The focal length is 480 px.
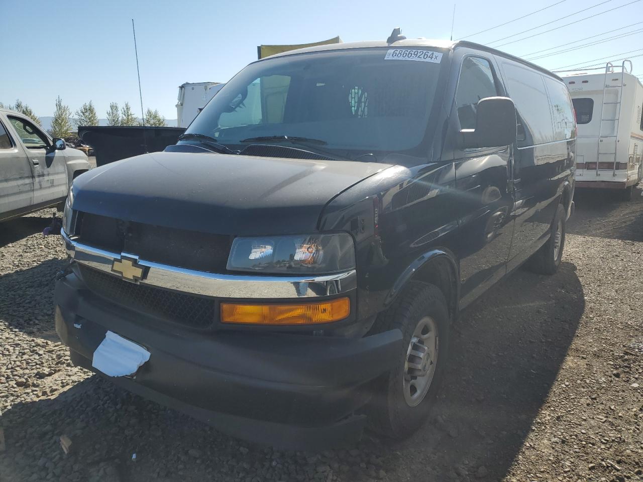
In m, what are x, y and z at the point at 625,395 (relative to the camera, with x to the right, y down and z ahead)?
(1.93, 0.98, 3.07)

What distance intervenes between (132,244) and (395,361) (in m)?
1.24

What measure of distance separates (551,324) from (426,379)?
2.17 m

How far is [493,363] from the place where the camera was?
3473mm

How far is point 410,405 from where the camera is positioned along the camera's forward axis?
2424mm

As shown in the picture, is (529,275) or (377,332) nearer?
(377,332)

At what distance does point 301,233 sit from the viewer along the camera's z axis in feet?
6.00

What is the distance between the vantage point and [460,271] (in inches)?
111

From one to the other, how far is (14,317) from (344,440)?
3.27 m

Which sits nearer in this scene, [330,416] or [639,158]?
[330,416]

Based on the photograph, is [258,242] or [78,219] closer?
[258,242]

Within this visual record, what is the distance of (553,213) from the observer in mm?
4992

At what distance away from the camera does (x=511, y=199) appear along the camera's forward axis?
344cm

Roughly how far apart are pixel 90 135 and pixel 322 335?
153 inches

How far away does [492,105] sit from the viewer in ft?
8.65

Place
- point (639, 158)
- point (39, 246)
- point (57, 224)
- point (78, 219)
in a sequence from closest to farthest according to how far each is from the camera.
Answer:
1. point (78, 219)
2. point (57, 224)
3. point (39, 246)
4. point (639, 158)

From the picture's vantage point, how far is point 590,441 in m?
2.61

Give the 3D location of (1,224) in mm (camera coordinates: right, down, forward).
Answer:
(-4608, -242, 6969)

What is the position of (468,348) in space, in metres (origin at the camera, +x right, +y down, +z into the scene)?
(1.12, 0.82, 3.69)

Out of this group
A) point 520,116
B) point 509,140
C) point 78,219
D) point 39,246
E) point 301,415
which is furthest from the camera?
point 39,246

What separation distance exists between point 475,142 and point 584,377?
5.95 ft

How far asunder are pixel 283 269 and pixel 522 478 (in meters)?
1.59

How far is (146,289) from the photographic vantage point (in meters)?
2.11
